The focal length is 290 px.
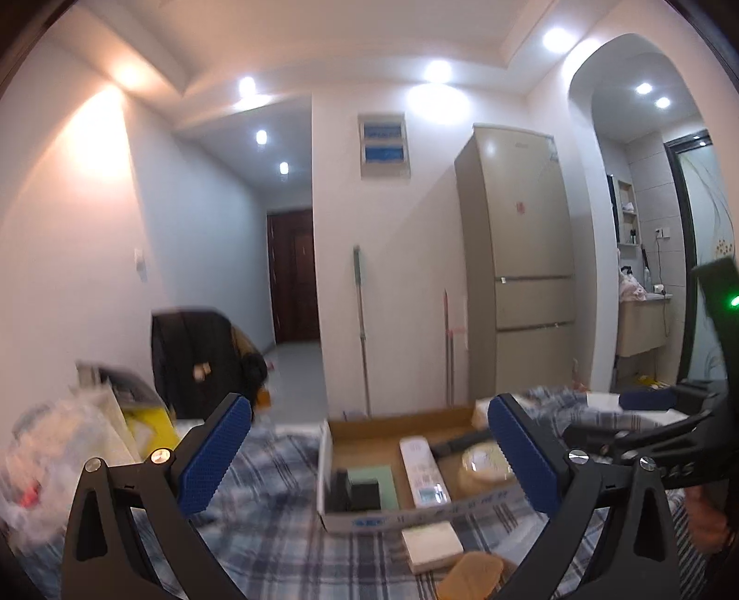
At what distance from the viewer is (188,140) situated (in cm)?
198.0

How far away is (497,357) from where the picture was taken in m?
1.31

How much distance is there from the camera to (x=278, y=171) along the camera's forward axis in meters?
3.35

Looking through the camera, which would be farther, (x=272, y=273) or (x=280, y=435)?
(x=272, y=273)

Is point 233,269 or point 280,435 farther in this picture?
point 233,269

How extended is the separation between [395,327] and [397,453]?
1424mm

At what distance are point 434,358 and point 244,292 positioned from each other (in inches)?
104.04

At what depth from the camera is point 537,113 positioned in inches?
62.47

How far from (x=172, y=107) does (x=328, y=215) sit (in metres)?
1.64

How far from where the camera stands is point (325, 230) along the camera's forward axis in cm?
175.6

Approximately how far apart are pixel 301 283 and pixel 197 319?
311.4 centimetres

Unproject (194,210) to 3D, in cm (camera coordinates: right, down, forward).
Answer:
(-166.2, -87.2, 226.4)

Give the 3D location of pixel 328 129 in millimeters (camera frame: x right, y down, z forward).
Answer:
(-281, -1181, 1711)

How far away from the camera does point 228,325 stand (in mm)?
1386

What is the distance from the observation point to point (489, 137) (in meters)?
1.22

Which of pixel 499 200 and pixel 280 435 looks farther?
pixel 499 200

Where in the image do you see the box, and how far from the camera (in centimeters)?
(371,522), 22.1 centimeters

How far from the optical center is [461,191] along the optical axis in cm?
165.1
